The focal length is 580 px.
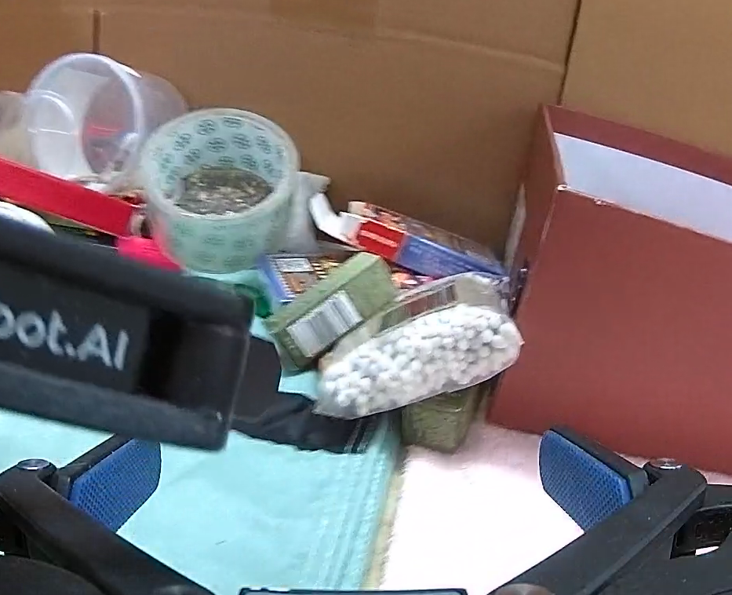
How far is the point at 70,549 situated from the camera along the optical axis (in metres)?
0.064

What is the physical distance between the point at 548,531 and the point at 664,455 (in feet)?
0.268

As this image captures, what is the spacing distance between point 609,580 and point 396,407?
0.556 ft

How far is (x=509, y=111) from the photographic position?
36.3cm

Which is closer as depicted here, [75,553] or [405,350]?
[75,553]

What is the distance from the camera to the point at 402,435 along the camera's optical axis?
0.240 meters

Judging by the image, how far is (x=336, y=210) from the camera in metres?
0.416

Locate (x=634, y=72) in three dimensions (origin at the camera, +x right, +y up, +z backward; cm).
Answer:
(17.3, 14.3, -33.2)

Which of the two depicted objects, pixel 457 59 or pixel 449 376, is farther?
pixel 457 59

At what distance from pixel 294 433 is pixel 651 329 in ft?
0.487

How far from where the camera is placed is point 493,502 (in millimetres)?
213

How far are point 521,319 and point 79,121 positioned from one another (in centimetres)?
28.2

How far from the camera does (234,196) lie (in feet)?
1.181

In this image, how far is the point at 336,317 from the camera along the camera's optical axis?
0.890ft

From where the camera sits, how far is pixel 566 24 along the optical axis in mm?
329

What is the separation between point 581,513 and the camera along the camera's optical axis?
0.106 m

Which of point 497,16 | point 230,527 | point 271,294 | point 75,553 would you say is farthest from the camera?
point 497,16

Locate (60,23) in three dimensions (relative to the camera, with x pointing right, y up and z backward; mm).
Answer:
(-239, 216, -383)

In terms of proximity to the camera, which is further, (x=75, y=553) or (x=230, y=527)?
(x=230, y=527)

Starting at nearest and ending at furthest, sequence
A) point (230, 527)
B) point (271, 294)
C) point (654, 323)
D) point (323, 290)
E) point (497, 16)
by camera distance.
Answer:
point (230, 527) → point (654, 323) → point (323, 290) → point (271, 294) → point (497, 16)

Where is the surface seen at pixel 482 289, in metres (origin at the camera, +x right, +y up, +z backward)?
(0.050, 0.004, -0.253)

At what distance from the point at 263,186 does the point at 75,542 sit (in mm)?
322

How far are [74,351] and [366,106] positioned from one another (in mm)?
341
